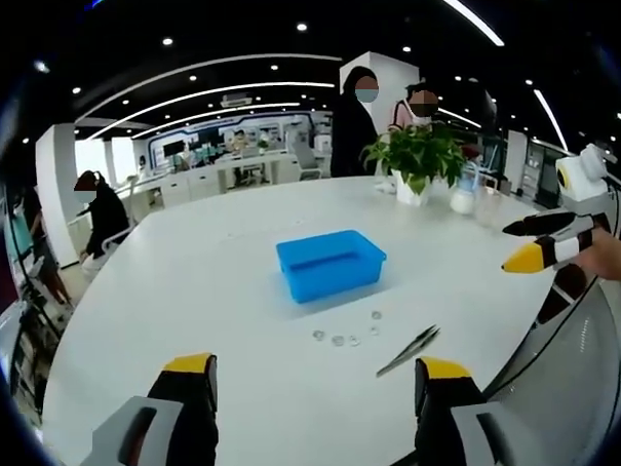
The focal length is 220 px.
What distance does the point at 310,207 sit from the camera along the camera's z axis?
76.1 centimetres

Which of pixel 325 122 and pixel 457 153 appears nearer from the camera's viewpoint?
pixel 457 153

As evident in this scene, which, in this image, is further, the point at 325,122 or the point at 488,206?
the point at 325,122

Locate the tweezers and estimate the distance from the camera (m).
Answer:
[409,350], 0.234 m

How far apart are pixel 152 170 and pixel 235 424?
5.615m

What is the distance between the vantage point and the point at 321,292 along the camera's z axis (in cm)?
33.4

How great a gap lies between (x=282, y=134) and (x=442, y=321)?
5107mm

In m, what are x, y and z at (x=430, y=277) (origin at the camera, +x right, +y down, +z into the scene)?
(0.237, 0.084, 0.373)

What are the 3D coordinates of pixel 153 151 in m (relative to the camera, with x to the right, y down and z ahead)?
(-3.857, -2.111, 4.028)

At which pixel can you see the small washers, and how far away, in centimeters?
(340, 339), 26.6 centimeters

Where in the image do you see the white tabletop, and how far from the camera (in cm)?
[183,296], 35.3 cm

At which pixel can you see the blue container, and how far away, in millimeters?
(330, 262), 438 millimeters

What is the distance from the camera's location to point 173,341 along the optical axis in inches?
10.03

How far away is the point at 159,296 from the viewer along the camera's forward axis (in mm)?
350

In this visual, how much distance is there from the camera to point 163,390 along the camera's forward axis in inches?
2.09

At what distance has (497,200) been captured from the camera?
1.687 ft

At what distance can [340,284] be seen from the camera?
0.343 m

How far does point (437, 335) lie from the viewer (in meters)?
0.248

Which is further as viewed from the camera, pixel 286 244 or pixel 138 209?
pixel 138 209

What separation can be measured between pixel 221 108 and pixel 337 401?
18.413 ft

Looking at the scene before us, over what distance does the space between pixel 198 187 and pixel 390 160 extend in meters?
2.299
